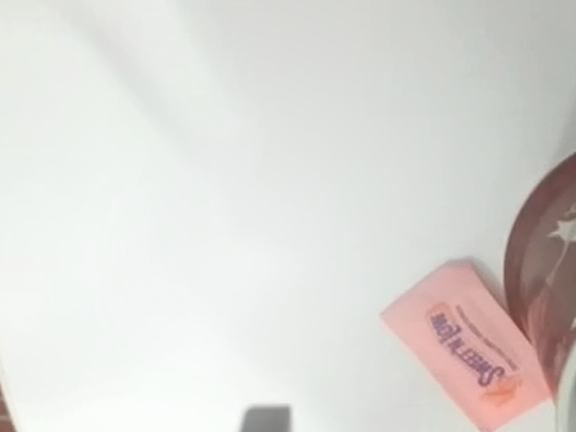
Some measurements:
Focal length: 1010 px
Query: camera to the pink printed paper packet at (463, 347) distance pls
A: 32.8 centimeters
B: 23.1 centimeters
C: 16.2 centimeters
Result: A
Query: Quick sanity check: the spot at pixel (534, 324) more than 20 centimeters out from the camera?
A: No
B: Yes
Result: B
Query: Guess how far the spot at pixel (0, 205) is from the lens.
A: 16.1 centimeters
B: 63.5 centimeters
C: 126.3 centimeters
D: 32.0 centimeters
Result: D
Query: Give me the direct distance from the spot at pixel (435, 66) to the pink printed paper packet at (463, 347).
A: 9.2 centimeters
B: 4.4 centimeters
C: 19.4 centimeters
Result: A
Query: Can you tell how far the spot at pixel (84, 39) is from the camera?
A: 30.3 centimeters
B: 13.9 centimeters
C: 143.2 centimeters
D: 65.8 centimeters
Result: A
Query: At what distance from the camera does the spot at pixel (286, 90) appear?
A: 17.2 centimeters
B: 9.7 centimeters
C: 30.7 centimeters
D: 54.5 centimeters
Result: C
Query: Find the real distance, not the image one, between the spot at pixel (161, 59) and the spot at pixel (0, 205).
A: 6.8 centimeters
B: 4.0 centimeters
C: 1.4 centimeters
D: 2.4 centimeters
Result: A
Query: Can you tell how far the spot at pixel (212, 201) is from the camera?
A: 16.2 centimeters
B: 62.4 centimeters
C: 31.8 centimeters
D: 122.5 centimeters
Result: C
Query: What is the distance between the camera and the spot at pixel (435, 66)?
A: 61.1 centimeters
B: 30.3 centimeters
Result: B
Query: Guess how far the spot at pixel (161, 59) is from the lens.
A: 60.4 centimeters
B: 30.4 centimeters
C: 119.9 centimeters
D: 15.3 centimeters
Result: B
